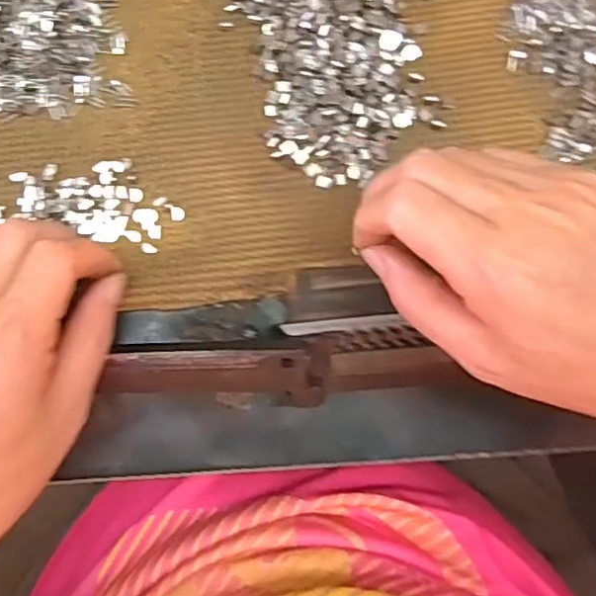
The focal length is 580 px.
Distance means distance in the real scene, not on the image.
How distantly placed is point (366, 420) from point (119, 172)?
0.553 ft

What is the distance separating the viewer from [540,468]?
18.12 inches

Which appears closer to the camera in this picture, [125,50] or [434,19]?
[125,50]

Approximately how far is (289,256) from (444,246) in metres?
0.095

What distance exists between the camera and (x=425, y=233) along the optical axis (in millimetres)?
224

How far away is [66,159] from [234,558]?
0.693 ft

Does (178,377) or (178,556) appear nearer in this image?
(178,377)

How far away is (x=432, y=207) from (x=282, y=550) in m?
0.189

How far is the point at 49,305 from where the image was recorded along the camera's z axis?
217mm

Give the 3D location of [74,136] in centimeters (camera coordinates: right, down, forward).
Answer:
(-11.4, -8.1, 27.5)

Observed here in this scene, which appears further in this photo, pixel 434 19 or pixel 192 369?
pixel 434 19

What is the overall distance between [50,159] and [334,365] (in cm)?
16.9

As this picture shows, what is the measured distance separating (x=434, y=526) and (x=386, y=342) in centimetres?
11.6

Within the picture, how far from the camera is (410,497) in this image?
1.199 ft

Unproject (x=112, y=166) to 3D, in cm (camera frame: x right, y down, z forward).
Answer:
(-9.3, -6.5, 27.7)

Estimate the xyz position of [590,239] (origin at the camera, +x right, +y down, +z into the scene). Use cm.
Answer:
(9.2, -2.3, 22.2)

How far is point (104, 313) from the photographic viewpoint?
9.89 inches

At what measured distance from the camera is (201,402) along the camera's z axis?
11.93 inches

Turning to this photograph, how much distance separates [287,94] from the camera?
0.958 feet

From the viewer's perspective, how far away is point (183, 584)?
31.9cm

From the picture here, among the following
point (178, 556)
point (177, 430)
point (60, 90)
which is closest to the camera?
point (60, 90)

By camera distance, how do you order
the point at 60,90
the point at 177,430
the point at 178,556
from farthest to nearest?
the point at 178,556
the point at 177,430
the point at 60,90

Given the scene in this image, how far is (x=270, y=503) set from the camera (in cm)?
34.3
